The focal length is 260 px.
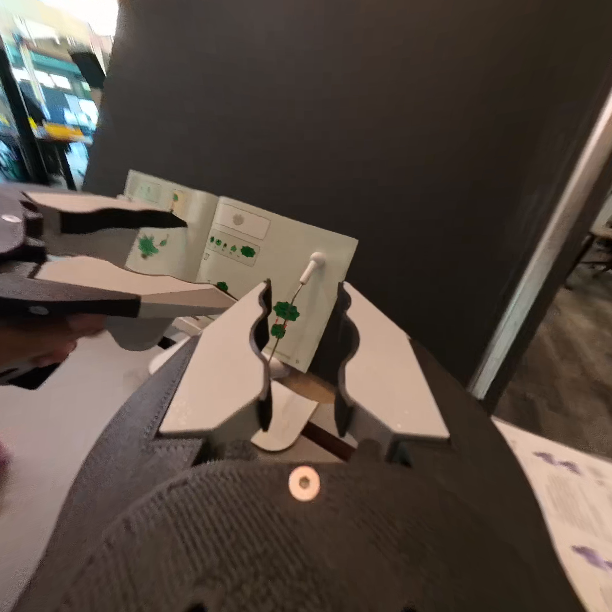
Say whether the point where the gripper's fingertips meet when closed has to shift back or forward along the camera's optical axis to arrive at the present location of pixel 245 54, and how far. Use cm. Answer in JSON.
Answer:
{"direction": "forward", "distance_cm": 5.4}

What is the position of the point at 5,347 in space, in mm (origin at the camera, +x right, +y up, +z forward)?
(-147, -20, 125)

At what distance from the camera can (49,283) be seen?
11.6 cm

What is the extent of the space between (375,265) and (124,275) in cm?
14.7

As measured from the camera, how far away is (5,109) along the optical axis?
289.9cm

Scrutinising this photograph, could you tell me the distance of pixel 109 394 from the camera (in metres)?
0.31

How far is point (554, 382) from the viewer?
61.44 inches

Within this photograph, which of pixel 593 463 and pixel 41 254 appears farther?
pixel 593 463

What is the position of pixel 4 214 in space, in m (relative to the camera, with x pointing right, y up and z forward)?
(-0.154, 0.047, 0.131)

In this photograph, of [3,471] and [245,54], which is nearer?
[245,54]

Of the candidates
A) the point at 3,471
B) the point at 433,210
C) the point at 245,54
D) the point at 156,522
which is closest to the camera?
the point at 156,522

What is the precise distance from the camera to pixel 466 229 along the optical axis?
0.480ft

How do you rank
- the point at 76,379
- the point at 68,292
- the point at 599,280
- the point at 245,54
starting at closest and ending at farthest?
the point at 68,292, the point at 245,54, the point at 76,379, the point at 599,280

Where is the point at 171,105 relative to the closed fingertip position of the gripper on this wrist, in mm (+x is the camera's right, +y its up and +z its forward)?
(-127, 176, 91)

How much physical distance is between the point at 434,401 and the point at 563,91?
0.17 m

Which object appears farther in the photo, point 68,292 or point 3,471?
point 3,471

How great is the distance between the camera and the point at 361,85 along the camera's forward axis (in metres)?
0.17

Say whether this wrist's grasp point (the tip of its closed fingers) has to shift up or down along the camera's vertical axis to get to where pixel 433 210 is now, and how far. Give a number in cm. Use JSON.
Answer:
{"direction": "up", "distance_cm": 4.2}

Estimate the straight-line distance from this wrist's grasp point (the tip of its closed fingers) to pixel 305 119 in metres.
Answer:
0.12

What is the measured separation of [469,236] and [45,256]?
22.7 cm

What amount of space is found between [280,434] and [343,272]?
0.21m

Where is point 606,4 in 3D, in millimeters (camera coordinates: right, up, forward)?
(140, 140, 120)

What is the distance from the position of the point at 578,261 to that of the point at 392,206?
4.41m

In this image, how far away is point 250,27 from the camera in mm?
204

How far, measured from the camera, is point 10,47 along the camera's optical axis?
361.5 centimetres

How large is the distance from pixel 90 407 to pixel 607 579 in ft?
1.73

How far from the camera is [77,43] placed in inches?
171.09
